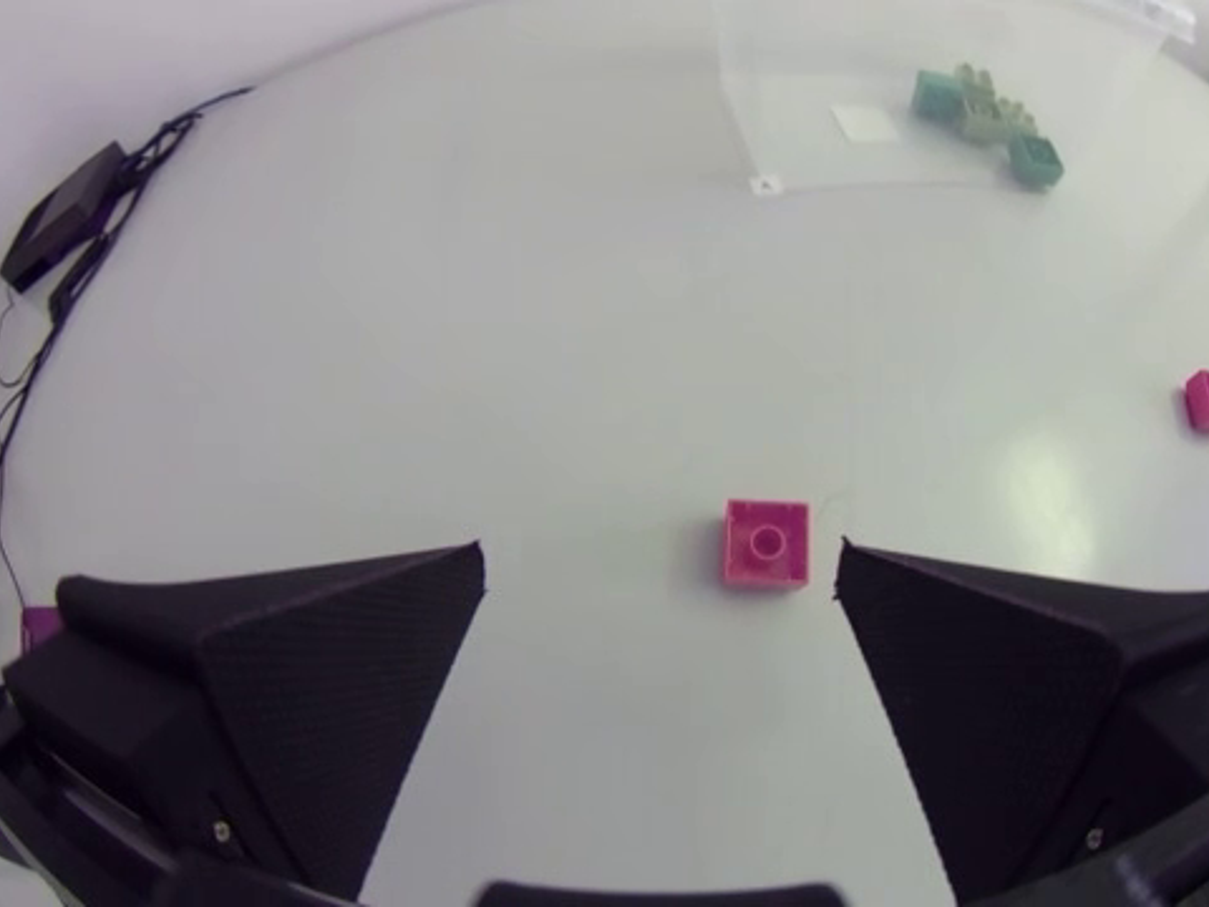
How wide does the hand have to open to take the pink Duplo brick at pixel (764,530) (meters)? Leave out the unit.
0.032

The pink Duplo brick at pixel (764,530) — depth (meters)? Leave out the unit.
0.212

